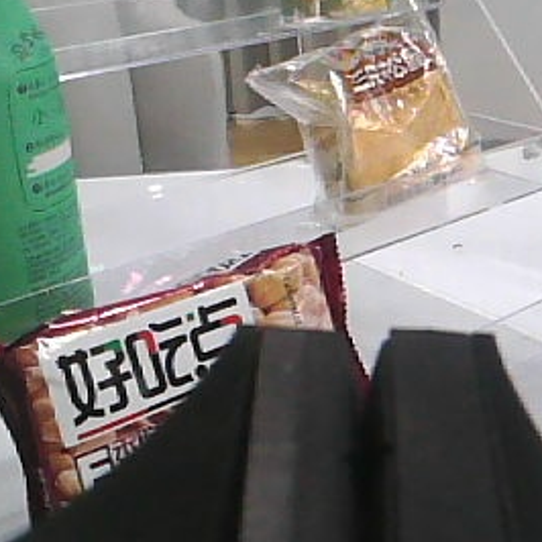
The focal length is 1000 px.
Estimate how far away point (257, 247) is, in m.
0.414
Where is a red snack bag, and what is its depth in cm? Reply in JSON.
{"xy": [86, 386], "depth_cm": 33.9}
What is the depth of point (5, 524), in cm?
44.8
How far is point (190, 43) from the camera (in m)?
0.475
